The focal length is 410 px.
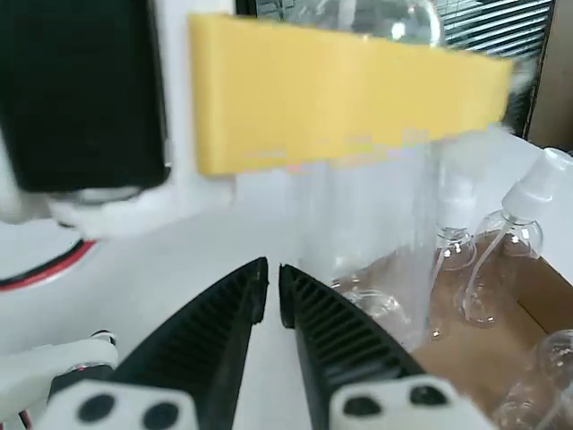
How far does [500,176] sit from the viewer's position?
18.94 inches

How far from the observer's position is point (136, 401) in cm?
7.4

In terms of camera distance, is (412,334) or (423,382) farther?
(412,334)

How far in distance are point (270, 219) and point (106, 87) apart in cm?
38.9

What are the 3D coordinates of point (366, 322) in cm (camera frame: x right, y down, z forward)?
(2.1, 2.8, 10.2)

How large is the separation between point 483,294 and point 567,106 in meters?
0.965

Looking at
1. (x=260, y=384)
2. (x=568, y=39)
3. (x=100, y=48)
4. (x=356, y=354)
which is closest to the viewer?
(x=100, y=48)

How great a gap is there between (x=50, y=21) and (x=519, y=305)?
0.378m

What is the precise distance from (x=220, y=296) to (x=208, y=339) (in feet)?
0.060

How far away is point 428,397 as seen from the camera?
0.252 ft

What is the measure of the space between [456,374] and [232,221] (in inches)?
10.41

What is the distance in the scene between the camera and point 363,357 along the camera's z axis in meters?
0.091

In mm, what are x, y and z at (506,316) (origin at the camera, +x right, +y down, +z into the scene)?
(183, 87, 332)

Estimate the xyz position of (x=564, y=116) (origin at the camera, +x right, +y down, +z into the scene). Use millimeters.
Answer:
(742, -243, 1067)

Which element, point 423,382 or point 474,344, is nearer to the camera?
point 423,382

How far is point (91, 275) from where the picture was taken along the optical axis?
40.8cm

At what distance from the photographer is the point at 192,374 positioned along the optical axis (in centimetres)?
8.6

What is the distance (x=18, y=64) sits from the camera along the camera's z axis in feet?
0.203

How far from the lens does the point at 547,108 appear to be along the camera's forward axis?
3.379ft

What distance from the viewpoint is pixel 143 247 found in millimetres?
435

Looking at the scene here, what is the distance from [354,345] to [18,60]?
8.5 centimetres

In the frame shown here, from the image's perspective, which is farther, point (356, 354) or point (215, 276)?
point (215, 276)

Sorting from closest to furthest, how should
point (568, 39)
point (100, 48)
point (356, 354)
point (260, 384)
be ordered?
point (100, 48) < point (356, 354) < point (260, 384) < point (568, 39)
